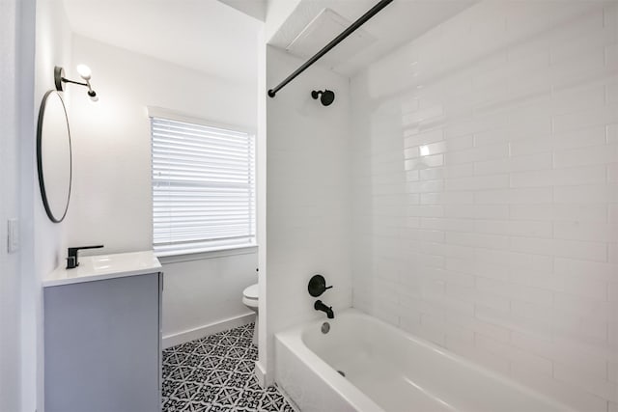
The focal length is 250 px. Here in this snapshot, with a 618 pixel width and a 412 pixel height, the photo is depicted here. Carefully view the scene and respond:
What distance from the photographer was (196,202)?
8.03ft

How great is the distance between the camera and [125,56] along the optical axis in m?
2.02

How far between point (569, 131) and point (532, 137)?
121mm

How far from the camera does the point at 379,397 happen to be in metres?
1.55

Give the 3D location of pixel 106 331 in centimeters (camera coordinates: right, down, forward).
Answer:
(-105, 65, 132)

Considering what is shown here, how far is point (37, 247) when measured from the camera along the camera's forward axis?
1.14m

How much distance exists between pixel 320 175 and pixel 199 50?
55.2 inches

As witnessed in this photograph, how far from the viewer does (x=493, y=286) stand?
1.33 meters

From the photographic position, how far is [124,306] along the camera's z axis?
53.4 inches

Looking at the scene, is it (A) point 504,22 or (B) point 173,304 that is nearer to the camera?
(A) point 504,22

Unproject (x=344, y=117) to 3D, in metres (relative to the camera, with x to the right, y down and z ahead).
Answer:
(0.29, -0.73, 2.09)

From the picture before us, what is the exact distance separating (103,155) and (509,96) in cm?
263

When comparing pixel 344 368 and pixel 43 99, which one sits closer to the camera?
pixel 43 99

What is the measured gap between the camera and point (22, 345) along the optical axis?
1.00m

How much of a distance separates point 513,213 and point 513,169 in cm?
22

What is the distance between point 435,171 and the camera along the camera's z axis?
156 centimetres

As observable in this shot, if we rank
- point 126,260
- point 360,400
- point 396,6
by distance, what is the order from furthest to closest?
1. point 126,260
2. point 396,6
3. point 360,400

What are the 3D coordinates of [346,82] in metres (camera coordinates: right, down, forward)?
(0.31, -1.03, 2.12)

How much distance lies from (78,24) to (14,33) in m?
1.11

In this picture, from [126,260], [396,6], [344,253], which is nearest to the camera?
[396,6]

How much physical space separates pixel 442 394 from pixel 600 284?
0.97 meters

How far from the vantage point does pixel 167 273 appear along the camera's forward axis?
87.0 inches
